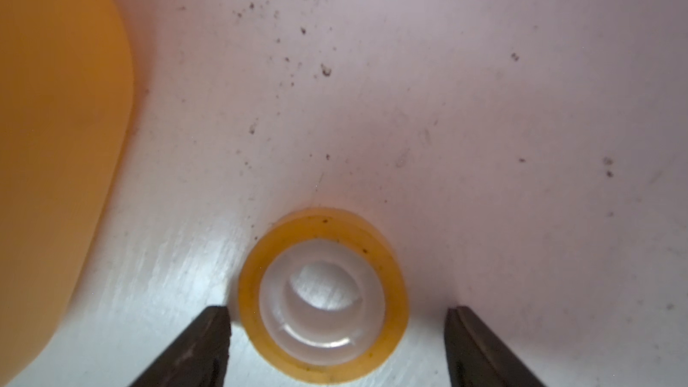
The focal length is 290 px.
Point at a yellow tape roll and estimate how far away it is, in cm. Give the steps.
Pixel: (324, 226)
Endpoints: (260, 239), (389, 356)
Span in the image = √((389 - 260)² + (356 - 239)²) = 174 px
True span ≈ 5.4 cm
Distance from the camera = focal length · true span / span in the image = 290 · 5.4 / 174 = 9.0 cm
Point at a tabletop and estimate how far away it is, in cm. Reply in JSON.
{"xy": [524, 80], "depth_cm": 8.3}
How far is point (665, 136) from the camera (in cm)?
8.3
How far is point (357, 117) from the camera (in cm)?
8.7
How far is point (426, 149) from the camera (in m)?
0.09
